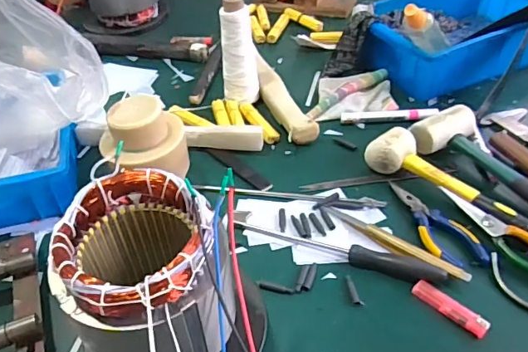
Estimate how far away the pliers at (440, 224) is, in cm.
56.5
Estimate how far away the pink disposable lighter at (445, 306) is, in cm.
48.9
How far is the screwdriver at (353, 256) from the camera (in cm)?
55.0
